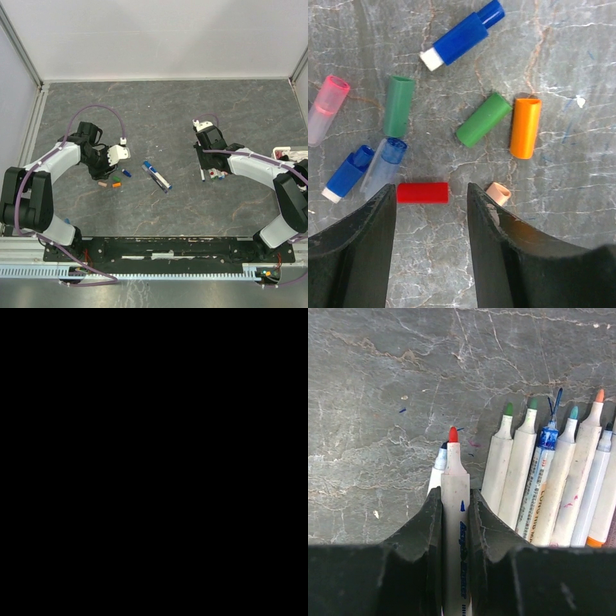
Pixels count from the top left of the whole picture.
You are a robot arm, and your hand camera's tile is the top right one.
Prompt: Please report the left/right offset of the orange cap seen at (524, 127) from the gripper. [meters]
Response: 0.048 meters right, roughly.

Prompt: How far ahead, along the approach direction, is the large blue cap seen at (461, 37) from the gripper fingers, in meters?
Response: 0.037 meters from the fingertips.

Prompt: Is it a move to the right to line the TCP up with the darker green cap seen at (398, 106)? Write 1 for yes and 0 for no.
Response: 0

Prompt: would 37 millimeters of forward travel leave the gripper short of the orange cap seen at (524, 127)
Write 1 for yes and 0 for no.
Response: 0

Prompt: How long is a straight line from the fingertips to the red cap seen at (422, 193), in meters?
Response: The gap is 0.015 meters.

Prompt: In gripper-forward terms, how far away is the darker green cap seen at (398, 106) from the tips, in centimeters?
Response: About 2.7 centimeters.

